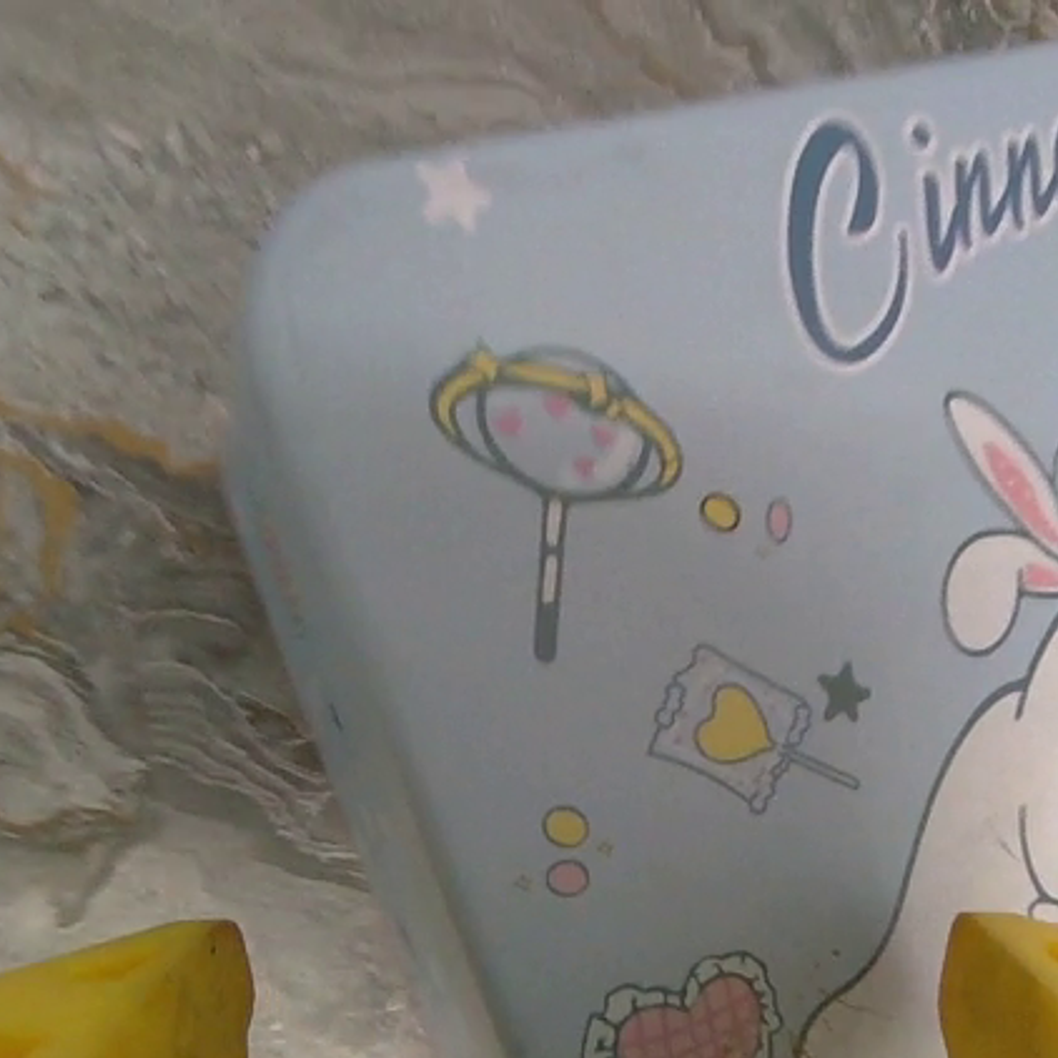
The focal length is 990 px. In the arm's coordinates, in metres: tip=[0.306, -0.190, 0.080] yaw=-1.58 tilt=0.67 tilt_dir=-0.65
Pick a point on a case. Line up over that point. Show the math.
Case: pixel (818, 630)
Going straight down, the gripper lands at: (592, 973)
Gap right in the image ≈ 0.019 m
Gap up in the image ≈ 0.032 m
Image right, in the arm's axes = (cos(yaw), sin(yaw)) = (cos(-1.58), sin(-1.58)) = (-0.009, -1.000)
Image up, in the arm's axes = (-sin(yaw), cos(yaw)) = (1.000, -0.009)
Move = gap right × image right + gap up × image up = 0.019 × (-0.009, -1.000) + 0.032 × (1.000, -0.009) = (0.032, -0.019) m
Goal = tip + move = (0.306, -0.190) + (0.032, -0.019) = (0.338, -0.209) m
Distance to move = √(0.032² + (-0.019)²) = 0.037 m
Lined up before moving (within 0.02 m)? 0.037 ≥ 0.02, so no
